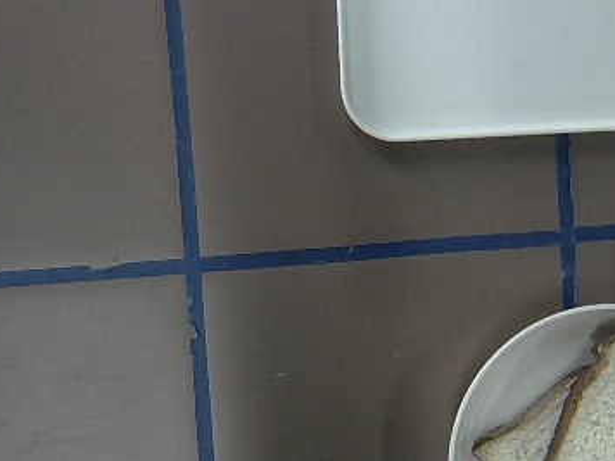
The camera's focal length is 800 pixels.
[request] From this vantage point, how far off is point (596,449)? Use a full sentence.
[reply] Measured from the camera, point (596,449) is 0.492 m away.
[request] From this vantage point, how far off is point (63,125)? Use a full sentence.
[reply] Measured from the camera, point (63,125) is 0.499 m away.
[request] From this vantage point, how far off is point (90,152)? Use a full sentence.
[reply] Measured from the camera, point (90,152) is 0.500 m away.
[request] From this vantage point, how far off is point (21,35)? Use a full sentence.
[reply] Measured from the camera, point (21,35) is 0.497 m away.
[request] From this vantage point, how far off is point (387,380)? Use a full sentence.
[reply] Measured from the camera, point (387,380) is 0.516 m away.
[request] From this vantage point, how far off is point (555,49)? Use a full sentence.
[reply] Measured from the camera, point (555,49) is 0.529 m away.
